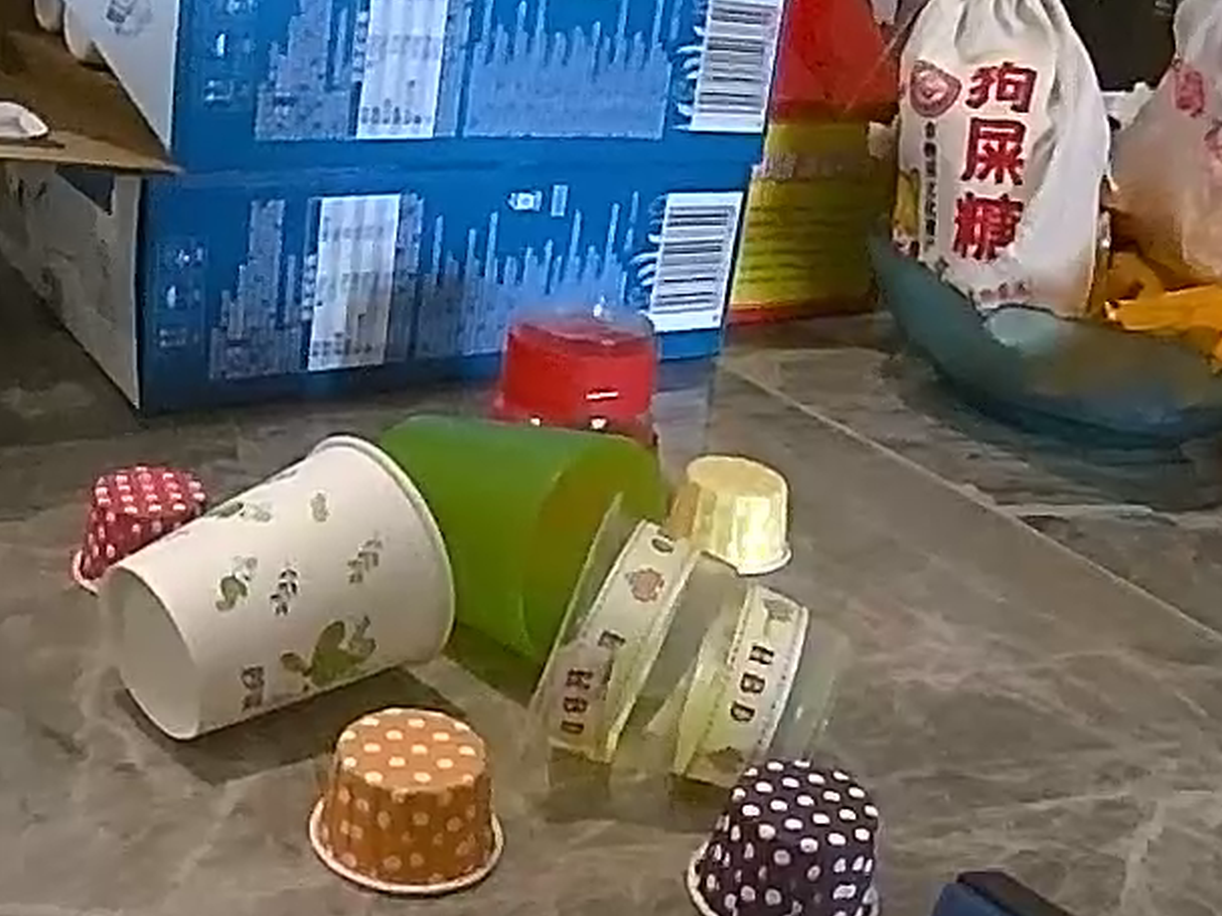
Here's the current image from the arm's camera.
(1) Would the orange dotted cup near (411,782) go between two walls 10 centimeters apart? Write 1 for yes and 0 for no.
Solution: 1
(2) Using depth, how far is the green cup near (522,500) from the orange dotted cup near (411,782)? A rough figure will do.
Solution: roughly 11 centimeters
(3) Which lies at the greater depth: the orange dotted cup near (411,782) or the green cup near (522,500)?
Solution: the green cup
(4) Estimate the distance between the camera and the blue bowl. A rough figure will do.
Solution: roughly 66 centimeters
